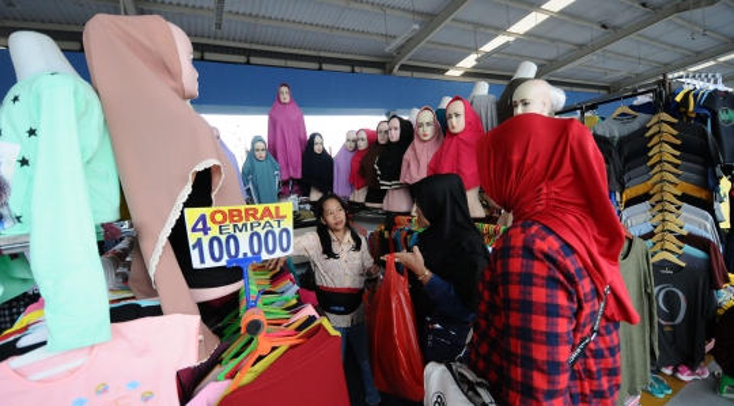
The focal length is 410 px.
Find the depth of the hijab display at pixel (154, 160). Use meters. Just the number.
1.055
The point at (158, 179) is how far from the camera in meters? Just the number.
1.052
depth of the point at (128, 46)
Use meters. Just the number.
1.063
What's the z-distance of the red plastic bag from the camera in meters? Just the number.
1.660
If I'm looking through this camera, how far away is the price tag in meters? Just the number.
1.092
the depth at the point at (108, 162) in meters? Just the number.
1.059
